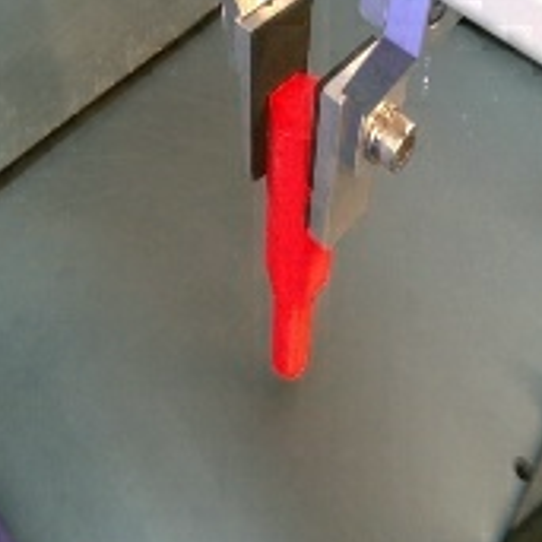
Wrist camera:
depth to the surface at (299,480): 19.9 centimeters
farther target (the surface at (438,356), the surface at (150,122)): the surface at (150,122)
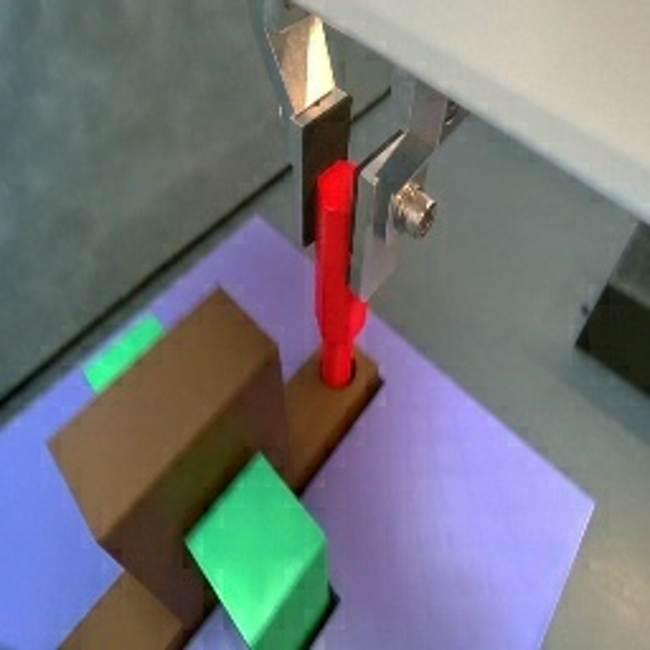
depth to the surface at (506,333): 28.8 centimeters
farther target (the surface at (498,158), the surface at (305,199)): the surface at (498,158)
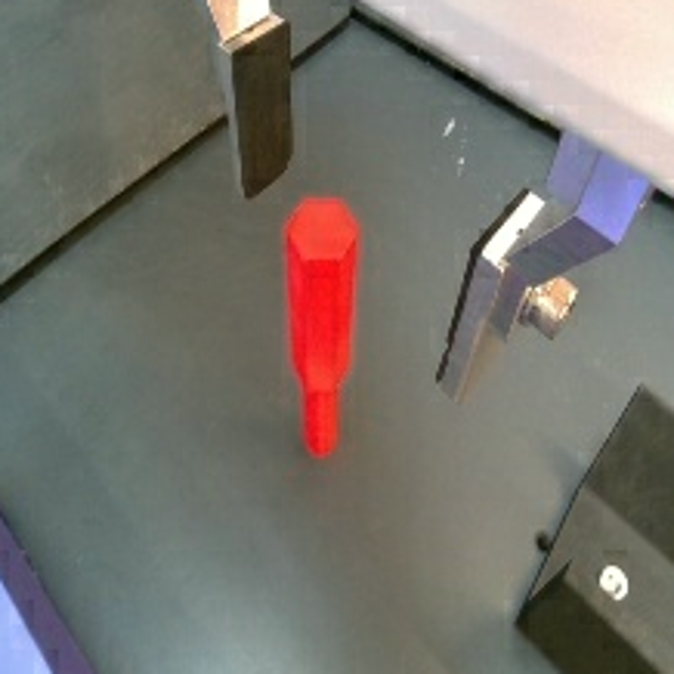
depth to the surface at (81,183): 27.6 centimeters
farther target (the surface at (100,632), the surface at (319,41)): the surface at (319,41)
